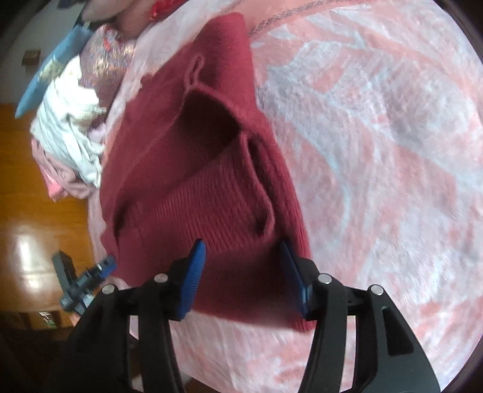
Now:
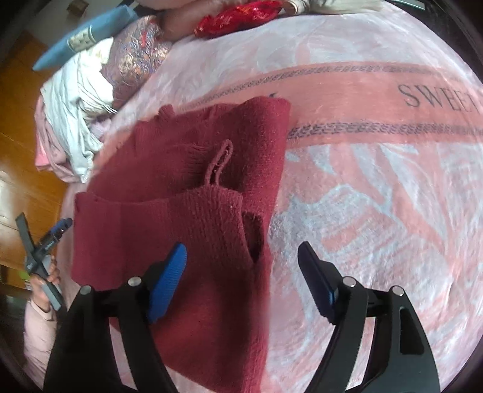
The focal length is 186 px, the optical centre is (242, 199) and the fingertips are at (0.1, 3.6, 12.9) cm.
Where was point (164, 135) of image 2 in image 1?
[150, 91]
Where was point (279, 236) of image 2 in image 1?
[269, 101]
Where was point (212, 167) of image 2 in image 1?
[189, 74]
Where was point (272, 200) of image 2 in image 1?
[251, 80]
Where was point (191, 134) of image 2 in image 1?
[170, 73]
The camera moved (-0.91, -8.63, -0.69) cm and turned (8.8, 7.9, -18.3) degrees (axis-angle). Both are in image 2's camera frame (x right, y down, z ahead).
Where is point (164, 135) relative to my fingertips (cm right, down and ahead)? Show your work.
In image 1: (150, 91)
Lens distortion: too large to triangulate
Depth: about 26.9 cm
Right of the camera: about -12.5 cm
Down from the camera: about -10.2 cm
Offset = (right, down, depth) - fingertips = (-12.5, -10.2, 26.9) - (0.1, 3.6, 12.9) = (-12.6, -13.8, 14.0) cm
If I closed now, would that point be between the fingertips? no
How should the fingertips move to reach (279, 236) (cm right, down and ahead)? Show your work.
In image 1: (269, 101)
Lens distortion: too large to triangulate
Depth: about 16.3 cm
Right of the camera = (x - centre x) * depth / focal length = (279 - 242) * 16.3 / 186 = 3.2 cm
Down from the camera = (y - centre y) * depth / focal length = (236 - 199) * 16.3 / 186 = 3.2 cm
Offset = (right, down, depth) - fingertips = (3.2, 3.2, 16.3) - (0.1, 3.6, 12.9) = (3.1, -0.4, 3.4) cm
If I closed now, would that point be between the fingertips? no
